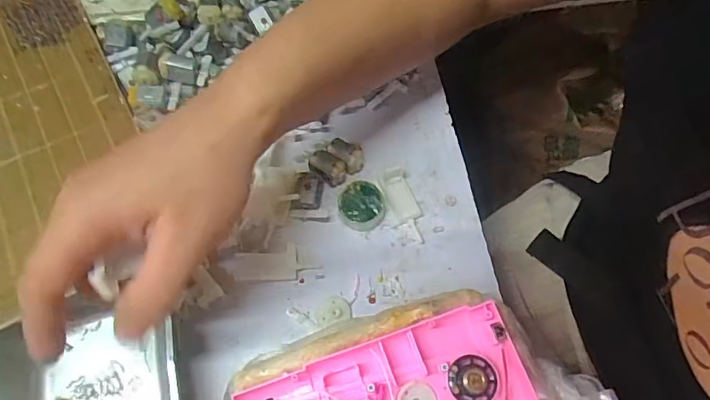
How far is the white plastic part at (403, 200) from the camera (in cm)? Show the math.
Edge pixels: (388, 169), (420, 243)
Physical span ≈ 6.0 cm
Apparent span = √((420 - 388)² + (243 - 169)²) = 81 px
Focal length ≈ 500 px
Distance = focal length · physical span / apparent span = 500 · 6.0 / 81 = 37.0 cm
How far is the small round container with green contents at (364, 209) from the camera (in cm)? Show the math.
Edge pixels: (361, 180), (361, 231)
Physical span ≈ 3.7 cm
Apparent span = 231 - 180 = 51 px
Distance = focal length · physical span / apparent span = 500 · 3.7 / 51 = 36.3 cm
